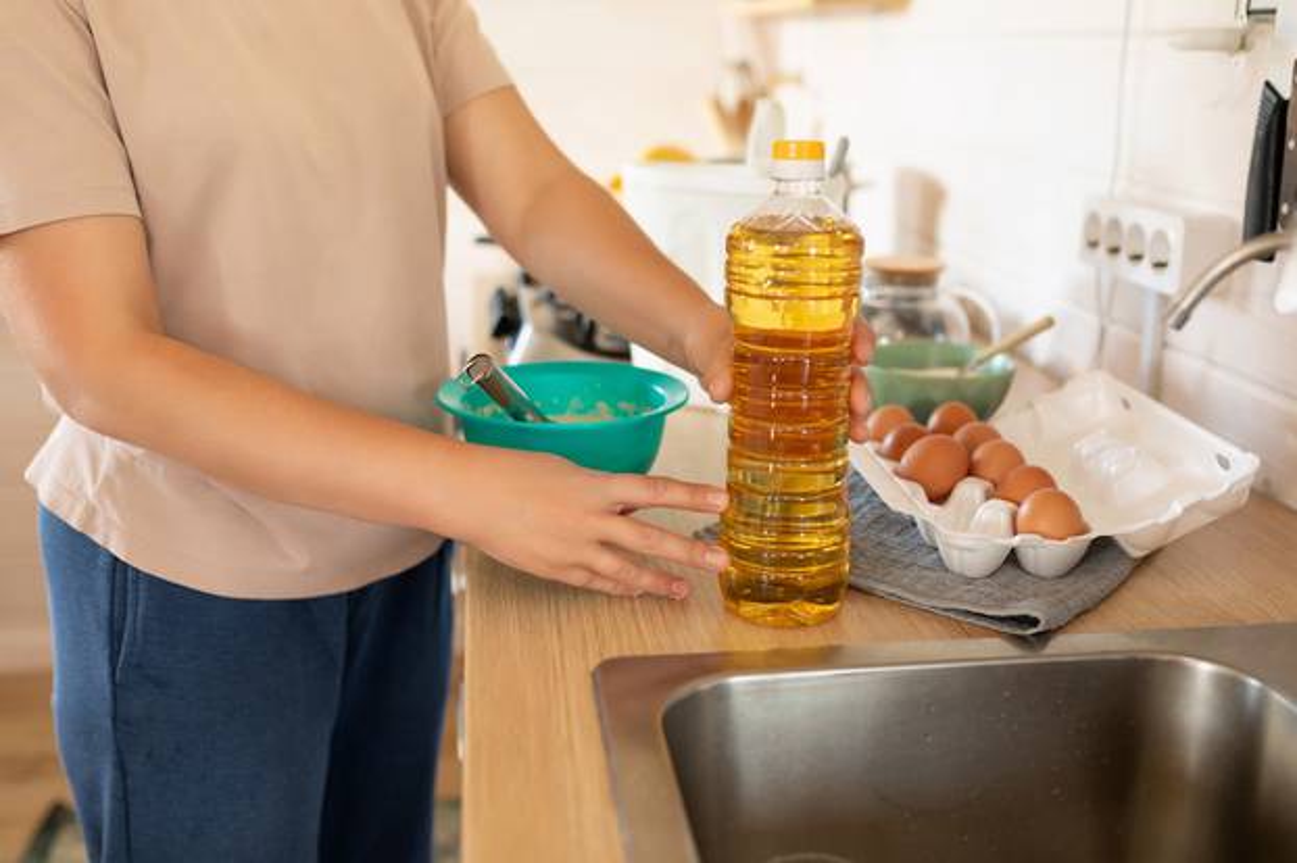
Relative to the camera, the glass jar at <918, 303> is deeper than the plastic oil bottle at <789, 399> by 2 ft.
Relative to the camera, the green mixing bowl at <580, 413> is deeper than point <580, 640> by 1 ft.
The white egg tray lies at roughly 5 ft from the camera.
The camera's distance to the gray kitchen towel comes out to 4 ft.
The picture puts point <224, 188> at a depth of 4 ft.
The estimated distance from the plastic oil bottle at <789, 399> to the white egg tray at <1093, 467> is 1 ft.
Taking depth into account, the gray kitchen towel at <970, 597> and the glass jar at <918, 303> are 2 ft apart.
